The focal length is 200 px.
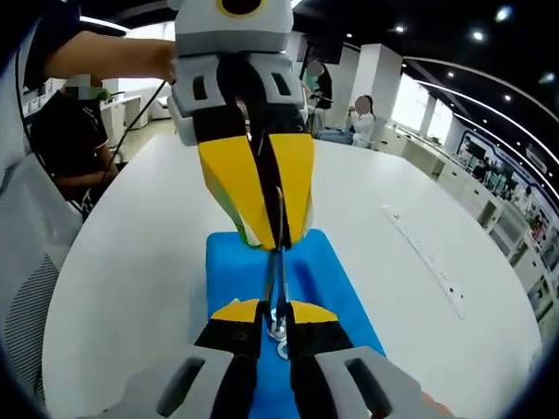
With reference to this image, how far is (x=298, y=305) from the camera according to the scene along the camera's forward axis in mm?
94

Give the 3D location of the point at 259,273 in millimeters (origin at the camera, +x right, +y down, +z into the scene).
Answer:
(-23, 72, 209)

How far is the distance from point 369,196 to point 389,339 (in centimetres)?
32.8

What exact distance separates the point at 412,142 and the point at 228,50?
3.162m

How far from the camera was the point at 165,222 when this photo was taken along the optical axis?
245 mm

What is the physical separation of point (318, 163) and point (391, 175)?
0.287 metres

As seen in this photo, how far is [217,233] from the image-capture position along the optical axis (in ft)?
0.583

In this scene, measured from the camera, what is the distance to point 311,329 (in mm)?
74

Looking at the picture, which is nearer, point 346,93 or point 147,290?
point 147,290

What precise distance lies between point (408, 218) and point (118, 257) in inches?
21.23

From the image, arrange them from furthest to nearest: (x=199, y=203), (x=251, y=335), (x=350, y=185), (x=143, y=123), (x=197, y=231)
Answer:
(x=143, y=123) → (x=350, y=185) → (x=199, y=203) → (x=197, y=231) → (x=251, y=335)

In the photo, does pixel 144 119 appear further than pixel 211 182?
Yes

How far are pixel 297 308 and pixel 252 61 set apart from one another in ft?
0.494

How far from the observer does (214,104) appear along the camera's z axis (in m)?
0.081

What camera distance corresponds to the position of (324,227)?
30.0 cm

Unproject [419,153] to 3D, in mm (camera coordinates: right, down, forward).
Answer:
(2183, -887, 2402)

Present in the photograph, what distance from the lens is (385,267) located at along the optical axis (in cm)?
24.9

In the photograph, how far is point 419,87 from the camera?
350.6 cm

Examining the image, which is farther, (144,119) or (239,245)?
(144,119)

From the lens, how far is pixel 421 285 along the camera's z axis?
0.224 m

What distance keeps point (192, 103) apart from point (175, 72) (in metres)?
0.040

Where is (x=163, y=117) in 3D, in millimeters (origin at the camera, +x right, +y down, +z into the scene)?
(-2559, -2057, 3424)

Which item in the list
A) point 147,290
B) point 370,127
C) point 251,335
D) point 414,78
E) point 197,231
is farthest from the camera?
point 414,78
